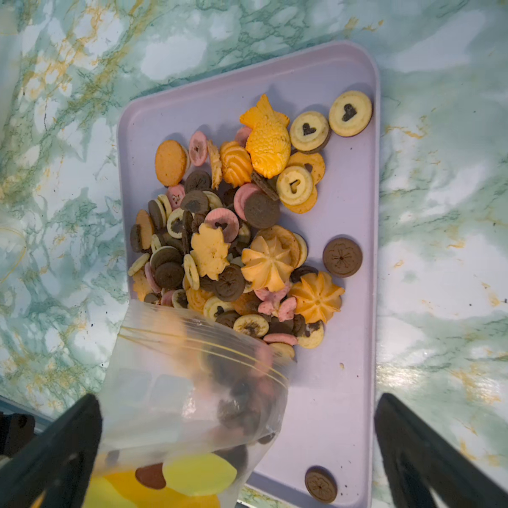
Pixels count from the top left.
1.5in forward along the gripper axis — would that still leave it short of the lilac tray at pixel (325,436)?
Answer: Yes.
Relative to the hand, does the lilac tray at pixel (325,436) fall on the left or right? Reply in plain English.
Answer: The lilac tray at pixel (325,436) is positioned to the gripper's right.
